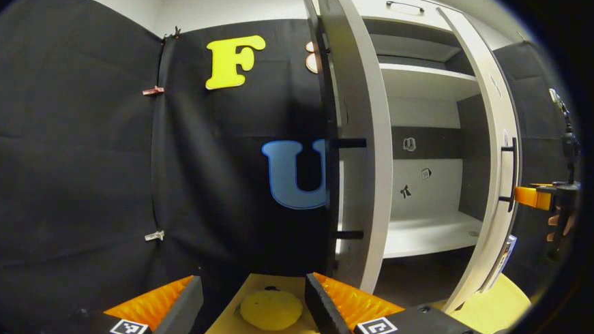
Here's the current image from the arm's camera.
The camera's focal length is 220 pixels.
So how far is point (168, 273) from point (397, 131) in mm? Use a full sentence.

The estimated distance from point (397, 131) to point (168, 273) is 1185 mm.

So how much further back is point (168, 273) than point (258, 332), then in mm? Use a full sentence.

Measured from the camera, point (168, 273) sits behind point (258, 332) by 300 mm.

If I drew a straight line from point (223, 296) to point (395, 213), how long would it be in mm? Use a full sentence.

Measured in 3D, the distance from point (223, 296) to point (395, 213) is 965 mm.

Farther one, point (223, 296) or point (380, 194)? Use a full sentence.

Of point (223, 296) and point (380, 194), the one with the larger depth is point (223, 296).

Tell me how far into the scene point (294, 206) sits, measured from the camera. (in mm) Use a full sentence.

Measured from the camera, point (294, 206) is 920 mm away.

